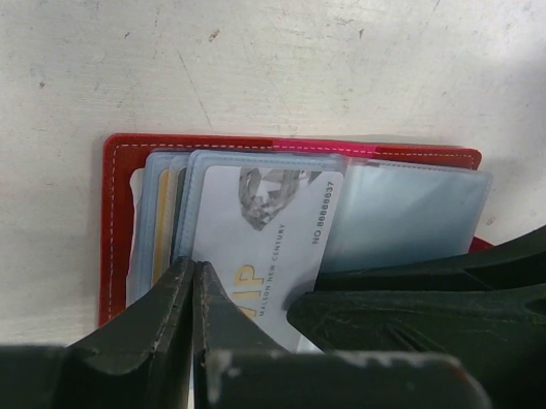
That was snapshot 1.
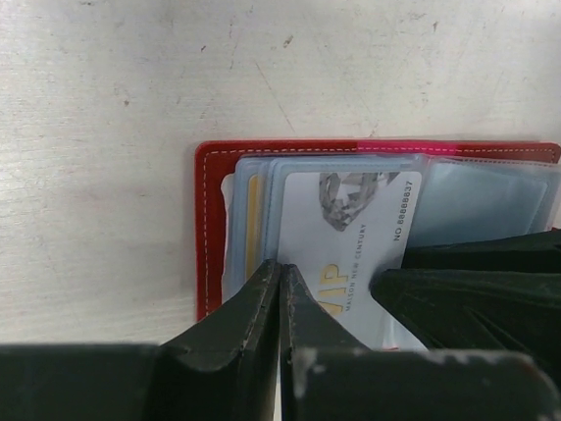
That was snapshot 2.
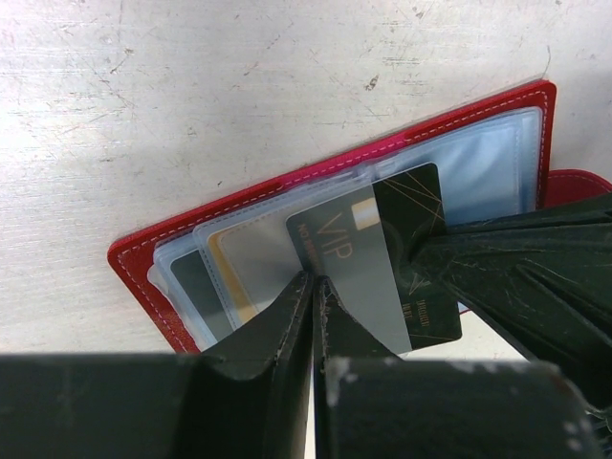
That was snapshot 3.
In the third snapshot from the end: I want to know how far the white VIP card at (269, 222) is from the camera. Roughly 15.7 cm.
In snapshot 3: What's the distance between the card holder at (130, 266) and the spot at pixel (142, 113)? Roughly 5.0 cm.
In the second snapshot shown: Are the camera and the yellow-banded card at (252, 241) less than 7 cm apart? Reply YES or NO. NO.
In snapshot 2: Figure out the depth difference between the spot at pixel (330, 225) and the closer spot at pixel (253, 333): Roughly 7.1 cm.
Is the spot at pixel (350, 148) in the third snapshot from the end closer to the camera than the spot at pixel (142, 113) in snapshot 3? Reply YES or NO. NO.
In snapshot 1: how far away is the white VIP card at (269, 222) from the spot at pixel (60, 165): Roughly 7.1 cm.
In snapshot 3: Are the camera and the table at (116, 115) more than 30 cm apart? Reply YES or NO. NO.
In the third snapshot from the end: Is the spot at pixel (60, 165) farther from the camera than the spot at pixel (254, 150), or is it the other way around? The spot at pixel (254, 150).
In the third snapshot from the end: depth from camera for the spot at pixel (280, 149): Roughly 16.2 cm.
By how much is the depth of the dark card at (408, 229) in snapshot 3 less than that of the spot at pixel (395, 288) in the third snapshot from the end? 2.7 cm.
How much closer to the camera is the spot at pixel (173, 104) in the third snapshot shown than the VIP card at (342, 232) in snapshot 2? 4.4 cm.
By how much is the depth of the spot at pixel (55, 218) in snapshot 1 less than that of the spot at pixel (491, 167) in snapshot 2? 4.6 cm.
